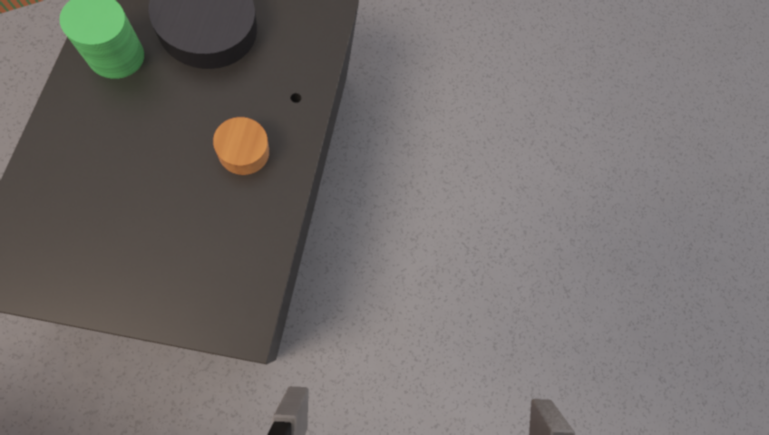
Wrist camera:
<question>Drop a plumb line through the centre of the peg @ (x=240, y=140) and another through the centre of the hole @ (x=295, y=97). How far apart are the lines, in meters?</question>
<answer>0.039</answer>
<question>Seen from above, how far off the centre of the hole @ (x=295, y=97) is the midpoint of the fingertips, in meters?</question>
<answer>0.150</answer>
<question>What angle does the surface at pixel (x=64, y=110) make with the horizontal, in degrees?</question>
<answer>0</answer>
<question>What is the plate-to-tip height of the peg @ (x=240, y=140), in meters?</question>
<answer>0.013</answer>
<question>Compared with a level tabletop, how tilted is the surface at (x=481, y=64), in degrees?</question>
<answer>0</answer>
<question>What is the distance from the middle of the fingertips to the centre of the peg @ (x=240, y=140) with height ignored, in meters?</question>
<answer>0.130</answer>
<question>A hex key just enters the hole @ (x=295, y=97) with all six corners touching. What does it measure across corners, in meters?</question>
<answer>0.006</answer>
